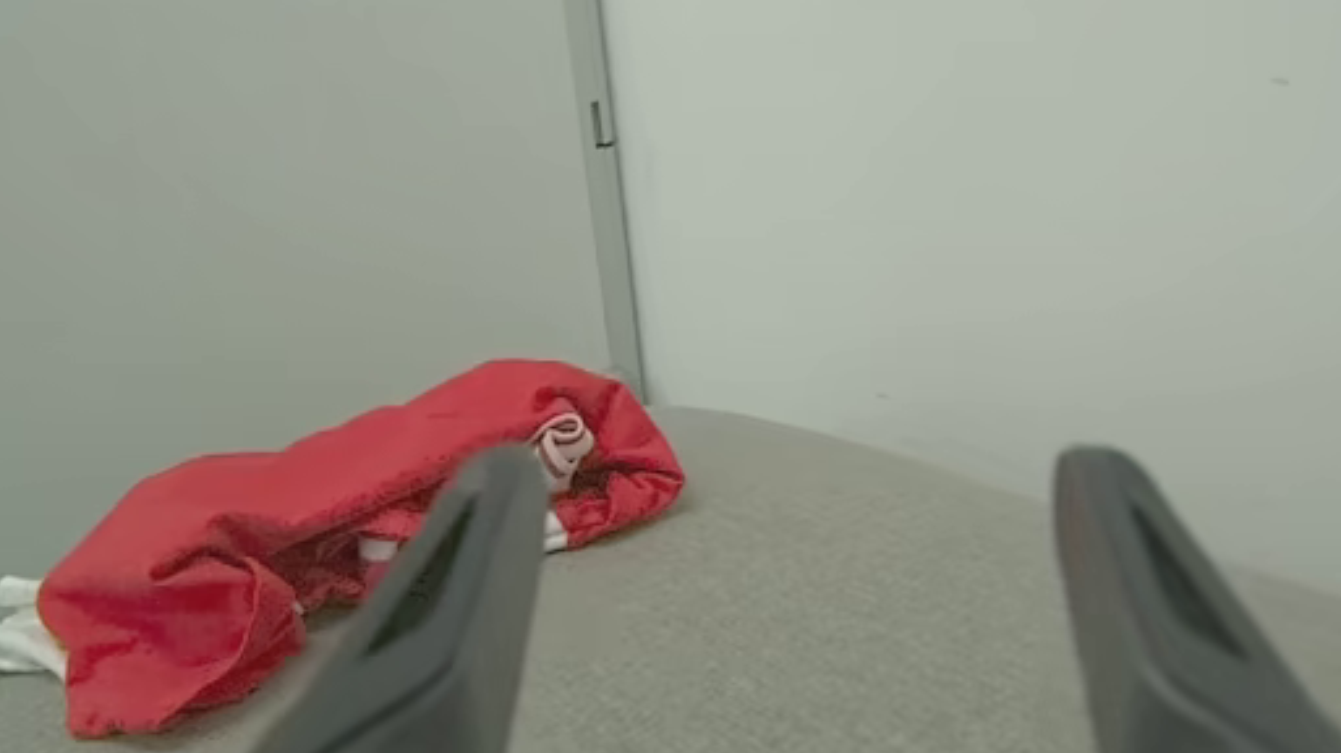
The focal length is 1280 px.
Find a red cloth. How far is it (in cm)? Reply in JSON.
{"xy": [223, 552], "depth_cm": 42.9}
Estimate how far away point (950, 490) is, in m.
0.581
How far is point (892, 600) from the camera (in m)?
0.461
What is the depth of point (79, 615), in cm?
44.4
